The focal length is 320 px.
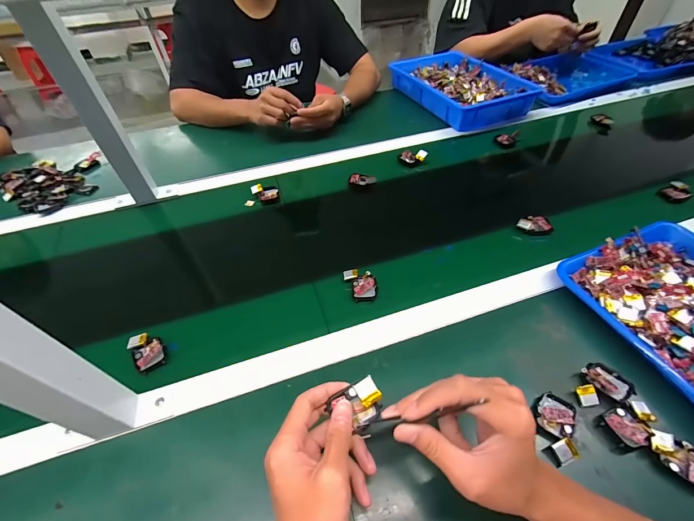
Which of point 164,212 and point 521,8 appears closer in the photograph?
point 164,212

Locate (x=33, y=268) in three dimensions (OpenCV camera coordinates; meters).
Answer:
(-1.020, 0.027, 1.039)

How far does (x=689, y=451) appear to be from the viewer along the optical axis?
1.054 ft

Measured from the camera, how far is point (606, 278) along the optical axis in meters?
0.438

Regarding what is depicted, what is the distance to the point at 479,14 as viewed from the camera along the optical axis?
1006 mm

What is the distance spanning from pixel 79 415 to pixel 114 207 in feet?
1.493

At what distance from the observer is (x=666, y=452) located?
1.052ft

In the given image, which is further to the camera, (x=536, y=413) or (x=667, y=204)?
(x=667, y=204)

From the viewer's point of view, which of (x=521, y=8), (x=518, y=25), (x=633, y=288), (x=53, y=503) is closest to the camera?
(x=53, y=503)

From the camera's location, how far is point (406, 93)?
894mm

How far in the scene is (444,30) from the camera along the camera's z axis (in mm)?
1049

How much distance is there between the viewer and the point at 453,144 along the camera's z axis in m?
0.749

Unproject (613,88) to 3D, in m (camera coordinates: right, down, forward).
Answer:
(0.743, -0.479, 0.891)

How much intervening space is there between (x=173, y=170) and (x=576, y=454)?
105.1 centimetres

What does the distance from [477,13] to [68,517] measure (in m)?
1.405

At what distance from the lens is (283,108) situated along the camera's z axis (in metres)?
0.726

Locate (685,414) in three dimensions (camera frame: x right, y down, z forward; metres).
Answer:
(0.373, 0.170, 0.353)

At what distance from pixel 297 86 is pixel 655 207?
919 millimetres

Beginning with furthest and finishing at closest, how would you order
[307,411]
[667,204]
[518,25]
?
[518,25]
[667,204]
[307,411]

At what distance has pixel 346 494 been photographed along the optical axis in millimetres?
238

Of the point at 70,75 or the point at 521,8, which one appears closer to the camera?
the point at 70,75

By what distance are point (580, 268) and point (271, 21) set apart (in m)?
0.919

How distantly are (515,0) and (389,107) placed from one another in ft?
2.075
